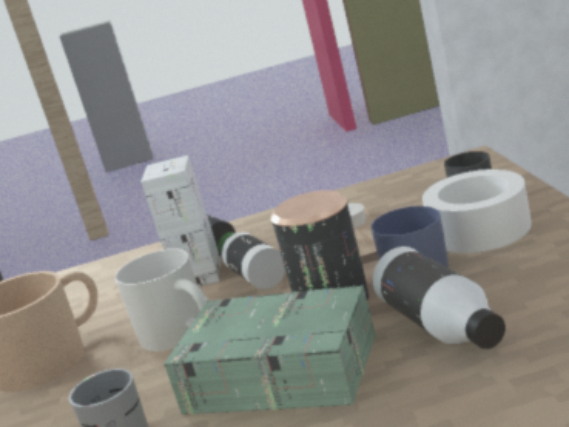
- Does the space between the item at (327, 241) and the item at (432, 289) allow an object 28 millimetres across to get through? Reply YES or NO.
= NO
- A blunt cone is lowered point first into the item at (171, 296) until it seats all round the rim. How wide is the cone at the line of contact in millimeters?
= 72
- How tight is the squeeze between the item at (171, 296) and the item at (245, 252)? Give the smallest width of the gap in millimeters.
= 56
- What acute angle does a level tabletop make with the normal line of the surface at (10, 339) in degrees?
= 1
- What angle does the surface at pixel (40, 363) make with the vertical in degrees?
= 2
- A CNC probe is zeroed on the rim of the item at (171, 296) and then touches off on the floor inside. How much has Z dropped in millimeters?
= 70
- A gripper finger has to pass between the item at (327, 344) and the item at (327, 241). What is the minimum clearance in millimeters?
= 27
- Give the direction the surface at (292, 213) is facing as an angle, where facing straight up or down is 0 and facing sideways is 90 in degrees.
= 2
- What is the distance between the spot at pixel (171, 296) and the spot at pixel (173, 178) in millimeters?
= 150
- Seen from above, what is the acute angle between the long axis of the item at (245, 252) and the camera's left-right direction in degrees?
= 63
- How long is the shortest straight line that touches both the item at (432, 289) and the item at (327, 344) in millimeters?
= 23
